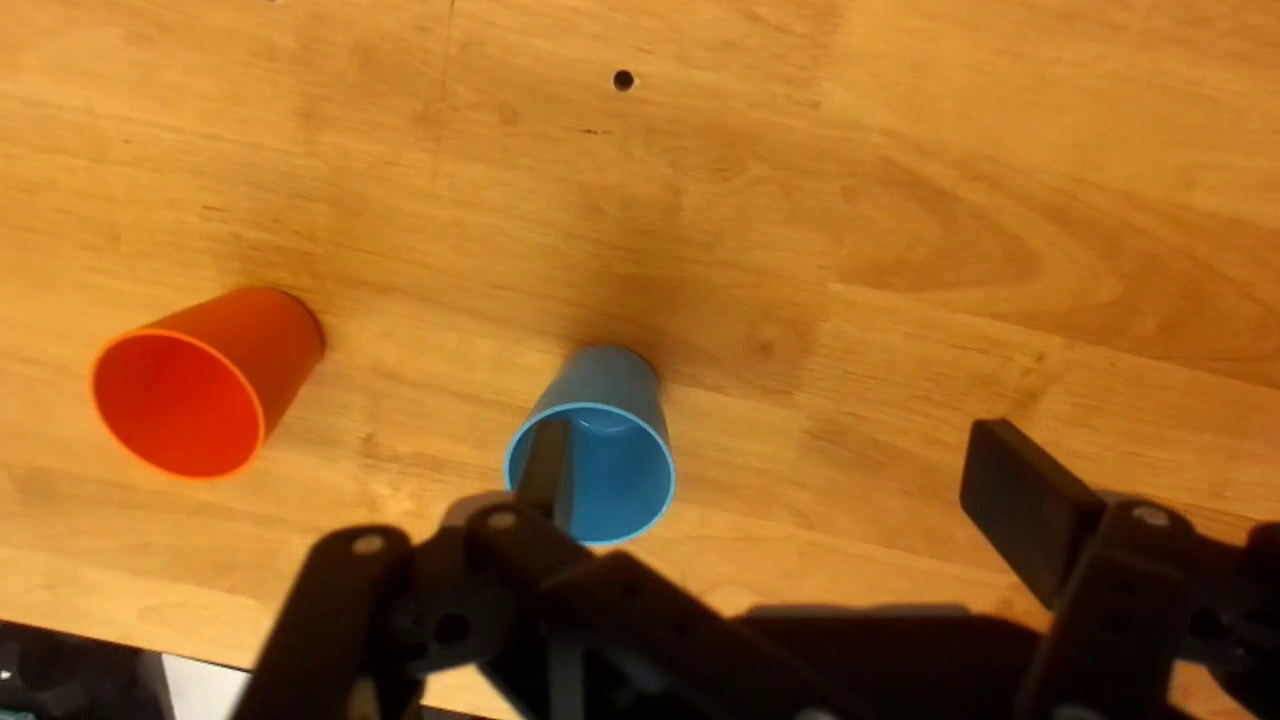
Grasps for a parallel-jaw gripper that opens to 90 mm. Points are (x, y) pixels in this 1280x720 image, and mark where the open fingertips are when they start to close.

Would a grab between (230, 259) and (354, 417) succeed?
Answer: No

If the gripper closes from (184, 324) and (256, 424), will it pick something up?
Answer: No

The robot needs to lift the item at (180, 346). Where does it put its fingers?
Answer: [[139, 307], [284, 446]]

